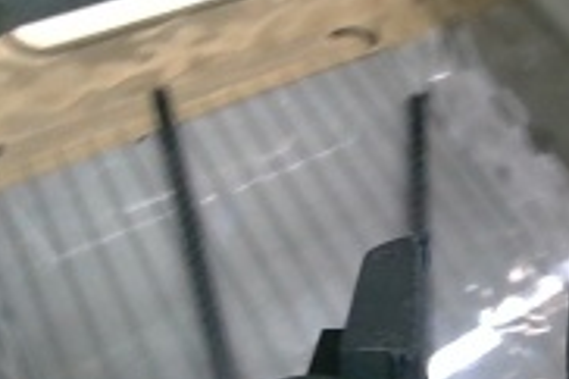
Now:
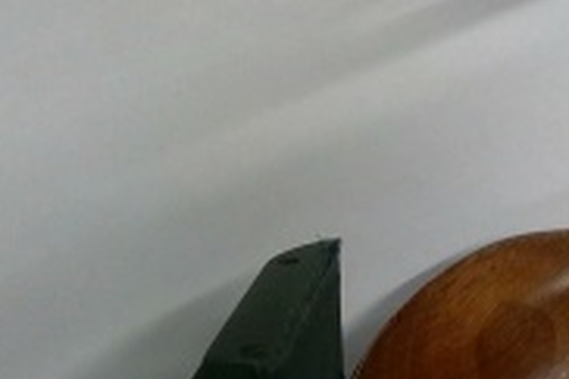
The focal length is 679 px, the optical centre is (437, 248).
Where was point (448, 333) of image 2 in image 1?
out of view
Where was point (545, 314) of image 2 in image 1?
out of view
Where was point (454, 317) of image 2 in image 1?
out of view
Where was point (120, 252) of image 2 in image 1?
out of view
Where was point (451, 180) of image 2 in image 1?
out of view
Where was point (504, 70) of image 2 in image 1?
out of view
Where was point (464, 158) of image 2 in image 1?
out of view
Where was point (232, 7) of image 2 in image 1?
out of view
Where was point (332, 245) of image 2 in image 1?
on the gripper
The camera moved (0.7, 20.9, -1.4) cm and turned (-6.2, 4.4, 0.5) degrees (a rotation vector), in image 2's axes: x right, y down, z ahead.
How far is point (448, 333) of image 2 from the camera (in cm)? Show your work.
Same point in image 1: out of view, so can't triangulate
Estimated depth ≈ 9.4 cm
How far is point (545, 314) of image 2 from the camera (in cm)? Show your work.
Same point in image 1: out of view, so can't triangulate
Estimated depth ≈ 9.8 cm
